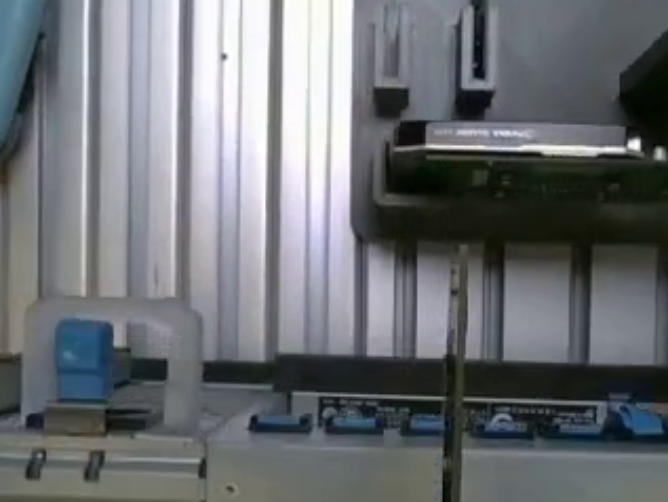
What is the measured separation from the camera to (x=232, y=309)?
1.217 feet

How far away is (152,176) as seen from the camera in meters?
0.377

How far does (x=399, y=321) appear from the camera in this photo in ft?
1.212

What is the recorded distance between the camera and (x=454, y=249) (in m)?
0.371

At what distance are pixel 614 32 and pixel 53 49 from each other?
0.246 meters

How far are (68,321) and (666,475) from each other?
6.03 inches

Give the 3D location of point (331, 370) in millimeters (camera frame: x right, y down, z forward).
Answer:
(-1, 51, 354)

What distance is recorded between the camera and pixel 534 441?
0.702ft

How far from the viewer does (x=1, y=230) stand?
376 millimetres

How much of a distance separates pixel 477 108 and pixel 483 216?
47mm

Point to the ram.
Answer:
(458, 452)

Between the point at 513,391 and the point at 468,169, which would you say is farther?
the point at 513,391

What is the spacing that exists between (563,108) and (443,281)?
92 mm

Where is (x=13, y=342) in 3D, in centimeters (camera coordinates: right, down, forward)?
(-14.1, 4.1, 37.1)

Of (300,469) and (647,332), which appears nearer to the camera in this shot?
(300,469)

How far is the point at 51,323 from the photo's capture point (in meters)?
0.232

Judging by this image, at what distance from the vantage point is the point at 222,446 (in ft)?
0.651

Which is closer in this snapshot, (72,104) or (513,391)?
(513,391)
